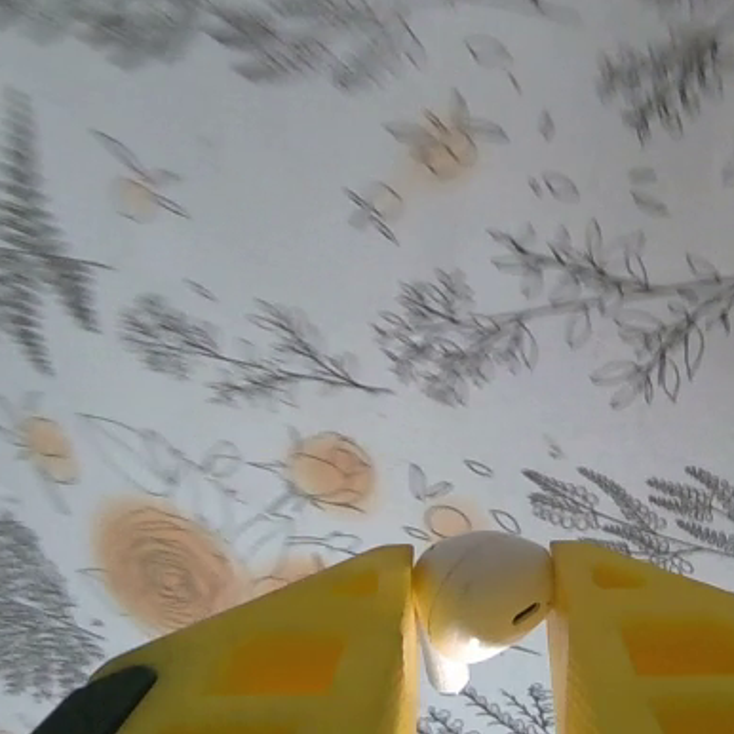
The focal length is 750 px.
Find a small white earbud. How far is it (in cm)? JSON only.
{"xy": [480, 588], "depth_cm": 8.5}
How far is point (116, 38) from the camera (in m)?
0.133
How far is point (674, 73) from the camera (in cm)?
10.9
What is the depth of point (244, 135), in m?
0.132
